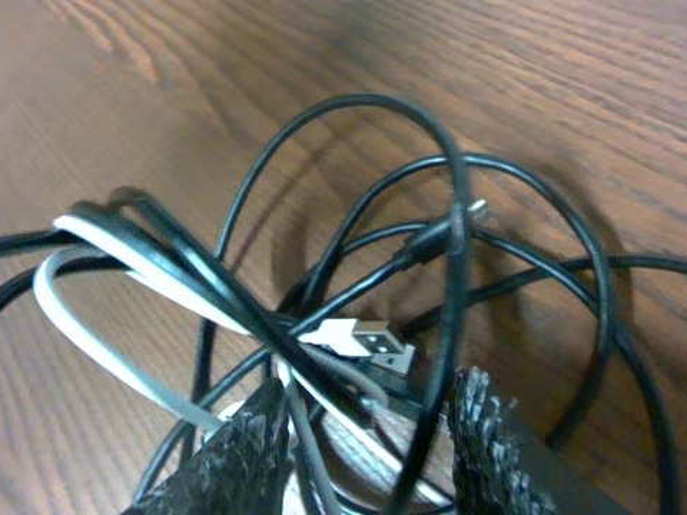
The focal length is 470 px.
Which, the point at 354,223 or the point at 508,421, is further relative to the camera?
the point at 354,223

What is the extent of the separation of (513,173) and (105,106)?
250 millimetres

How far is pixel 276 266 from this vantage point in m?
0.20

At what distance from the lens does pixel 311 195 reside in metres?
0.21

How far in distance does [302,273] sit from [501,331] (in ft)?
0.27

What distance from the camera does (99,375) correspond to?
0.706 feet

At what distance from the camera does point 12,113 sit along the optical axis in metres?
0.33

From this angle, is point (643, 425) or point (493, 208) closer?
point (643, 425)

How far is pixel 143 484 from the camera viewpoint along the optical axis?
180 mm

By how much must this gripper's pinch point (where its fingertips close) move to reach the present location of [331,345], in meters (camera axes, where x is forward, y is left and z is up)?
(0.078, 0.007, 0.002)

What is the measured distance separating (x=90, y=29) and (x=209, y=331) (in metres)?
0.26

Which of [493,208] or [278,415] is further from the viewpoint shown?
[493,208]

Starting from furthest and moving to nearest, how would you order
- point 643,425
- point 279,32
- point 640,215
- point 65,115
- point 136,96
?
point 65,115
point 136,96
point 279,32
point 640,215
point 643,425

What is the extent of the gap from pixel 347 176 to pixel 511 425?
15.2 cm

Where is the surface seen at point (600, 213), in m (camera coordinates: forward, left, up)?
(0.158, -0.090, 0.015)

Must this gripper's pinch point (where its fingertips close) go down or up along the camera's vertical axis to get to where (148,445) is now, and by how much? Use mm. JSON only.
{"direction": "down", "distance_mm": 43}

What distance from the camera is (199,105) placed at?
0.26m

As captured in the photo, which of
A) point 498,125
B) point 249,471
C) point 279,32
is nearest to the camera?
point 249,471

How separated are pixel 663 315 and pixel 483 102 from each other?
0.347 ft

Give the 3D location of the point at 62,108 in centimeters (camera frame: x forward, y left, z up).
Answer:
(30.8, 18.4, 9.8)

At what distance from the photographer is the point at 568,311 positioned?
5.95 inches

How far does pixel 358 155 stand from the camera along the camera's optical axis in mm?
205

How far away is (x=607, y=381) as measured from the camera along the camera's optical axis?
140mm

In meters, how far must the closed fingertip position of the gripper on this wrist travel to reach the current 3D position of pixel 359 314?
0.08

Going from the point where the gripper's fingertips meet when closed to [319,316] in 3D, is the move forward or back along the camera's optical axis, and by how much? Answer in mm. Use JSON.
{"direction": "forward", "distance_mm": 82}

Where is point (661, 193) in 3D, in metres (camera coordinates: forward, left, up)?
(0.153, -0.108, 0.022)

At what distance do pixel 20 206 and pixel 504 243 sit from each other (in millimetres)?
282
